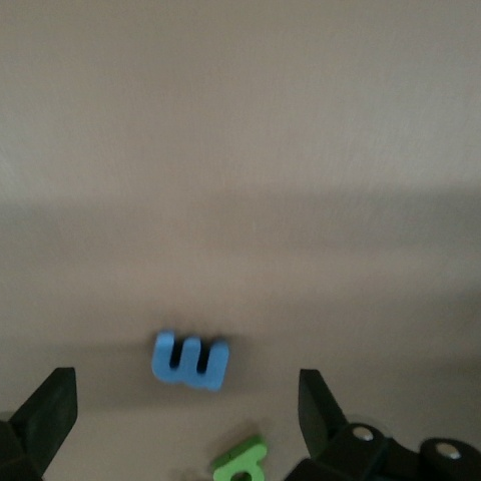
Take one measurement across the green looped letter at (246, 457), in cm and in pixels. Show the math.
Real size ≈ 2.5 cm
Endpoints: (217, 457), (265, 457)
Size in pixels = 265 − 217 = 48 px
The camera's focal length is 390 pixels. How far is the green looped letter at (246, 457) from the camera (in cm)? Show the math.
Distance = focal length × real size / size in pixels = 390 × 2.5 / 48 = 20.3 cm
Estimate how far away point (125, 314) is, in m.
0.194
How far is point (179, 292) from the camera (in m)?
0.193
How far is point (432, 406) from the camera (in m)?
0.207
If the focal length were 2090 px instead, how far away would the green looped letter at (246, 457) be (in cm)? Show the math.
Distance = focal length × real size / size in pixels = 2090 × 2.5 / 48 = 108.9 cm
